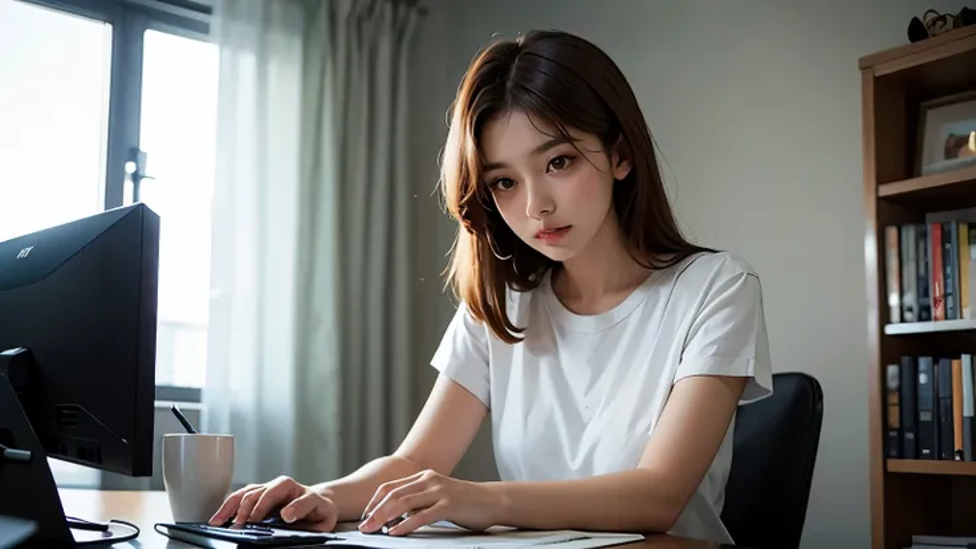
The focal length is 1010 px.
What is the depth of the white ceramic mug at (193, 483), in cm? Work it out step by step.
Edges: (197, 433), (197, 522)
Actual size across the line of sight: about 9.7 cm
Apparent size = 522 - 433 = 89 px
Depth = focal length * actual size / apparent size = 1010 * 9.7 / 89 = 110.1 cm
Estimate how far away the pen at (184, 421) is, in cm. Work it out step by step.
Edges: (171, 405), (193, 434)
Actual size across the line of sight: about 4.3 cm
Apparent size = sqrt((193 - 171)^2 + (434 - 405)^2) = 36 px
Depth = focal length * actual size / apparent size = 1010 * 4.3 / 36 = 120.6 cm
